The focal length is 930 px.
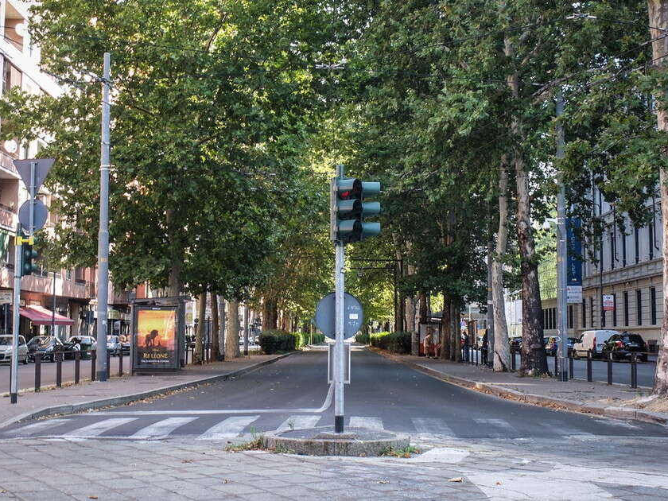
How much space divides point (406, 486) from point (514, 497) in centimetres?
98

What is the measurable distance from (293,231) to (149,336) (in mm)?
22389

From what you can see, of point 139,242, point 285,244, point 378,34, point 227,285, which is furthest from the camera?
point 285,244

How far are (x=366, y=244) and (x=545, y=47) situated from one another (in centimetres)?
2984

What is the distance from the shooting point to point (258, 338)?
65183 mm

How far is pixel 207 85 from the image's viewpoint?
2676 cm

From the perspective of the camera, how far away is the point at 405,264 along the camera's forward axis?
57.6m

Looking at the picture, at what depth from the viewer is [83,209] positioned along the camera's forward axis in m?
30.6

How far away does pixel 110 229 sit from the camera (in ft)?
102

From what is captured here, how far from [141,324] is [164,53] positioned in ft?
27.6

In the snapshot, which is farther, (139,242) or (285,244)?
(285,244)

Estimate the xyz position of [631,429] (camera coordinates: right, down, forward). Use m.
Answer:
(4.46, 2.69, 13.96)

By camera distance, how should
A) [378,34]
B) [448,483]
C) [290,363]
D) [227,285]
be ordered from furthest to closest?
1. [290,363]
2. [227,285]
3. [378,34]
4. [448,483]

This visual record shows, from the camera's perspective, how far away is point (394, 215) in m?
41.7

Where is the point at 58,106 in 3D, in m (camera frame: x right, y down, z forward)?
(-8.80, -4.61, 29.73)

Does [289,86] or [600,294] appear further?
[600,294]

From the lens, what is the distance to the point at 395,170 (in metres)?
34.5

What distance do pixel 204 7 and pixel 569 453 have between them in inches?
876

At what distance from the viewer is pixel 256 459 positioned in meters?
9.69

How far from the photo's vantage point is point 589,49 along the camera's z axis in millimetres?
23318

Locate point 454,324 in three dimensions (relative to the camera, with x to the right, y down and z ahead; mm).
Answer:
(6112, 3773, 47255)

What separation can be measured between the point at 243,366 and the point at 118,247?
8.31 meters

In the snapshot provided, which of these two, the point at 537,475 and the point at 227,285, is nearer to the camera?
the point at 537,475
